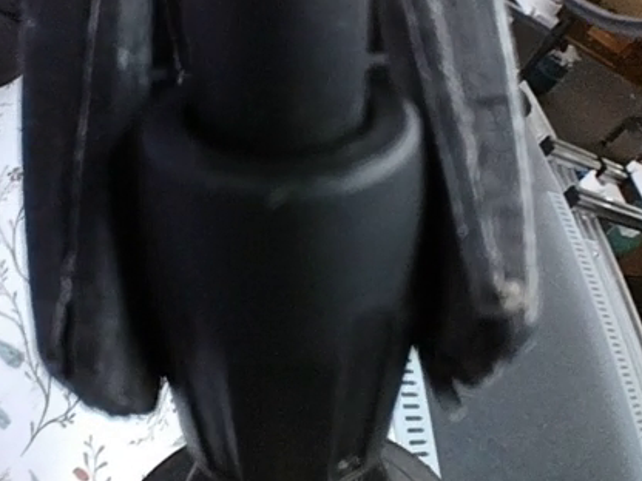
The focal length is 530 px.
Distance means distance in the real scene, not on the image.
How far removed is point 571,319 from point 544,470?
0.221 metres

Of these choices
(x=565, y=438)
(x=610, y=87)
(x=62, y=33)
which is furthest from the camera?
(x=610, y=87)

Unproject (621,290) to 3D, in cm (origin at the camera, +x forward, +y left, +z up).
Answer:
(71.8, -45.8, -8.6)

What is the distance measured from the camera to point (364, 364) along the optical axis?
49 mm

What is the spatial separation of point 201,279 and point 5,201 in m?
0.404

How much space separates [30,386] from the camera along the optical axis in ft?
1.008

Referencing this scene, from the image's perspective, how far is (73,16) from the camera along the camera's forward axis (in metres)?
0.036

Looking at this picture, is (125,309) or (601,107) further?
(601,107)

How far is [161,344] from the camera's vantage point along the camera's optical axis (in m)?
0.047

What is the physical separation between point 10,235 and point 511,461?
47.9 cm

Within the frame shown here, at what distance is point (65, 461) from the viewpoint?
0.293 meters

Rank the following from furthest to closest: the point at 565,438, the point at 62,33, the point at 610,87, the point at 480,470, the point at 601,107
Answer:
1. the point at 610,87
2. the point at 601,107
3. the point at 565,438
4. the point at 480,470
5. the point at 62,33

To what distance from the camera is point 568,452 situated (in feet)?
1.607

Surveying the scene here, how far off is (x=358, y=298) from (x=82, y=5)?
0.109ft

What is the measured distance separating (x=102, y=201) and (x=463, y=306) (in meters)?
0.032

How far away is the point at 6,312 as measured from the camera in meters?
0.324

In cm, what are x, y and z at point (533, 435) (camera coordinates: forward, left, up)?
(48.1, -21.4, -19.9)

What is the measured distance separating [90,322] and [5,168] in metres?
0.419

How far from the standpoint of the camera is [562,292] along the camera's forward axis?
63.9cm

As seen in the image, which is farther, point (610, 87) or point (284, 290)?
point (610, 87)

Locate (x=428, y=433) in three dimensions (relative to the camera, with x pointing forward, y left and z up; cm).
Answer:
(43.1, -9.3, -16.8)

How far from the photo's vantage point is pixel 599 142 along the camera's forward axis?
3.166 m

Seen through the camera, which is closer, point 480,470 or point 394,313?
point 394,313
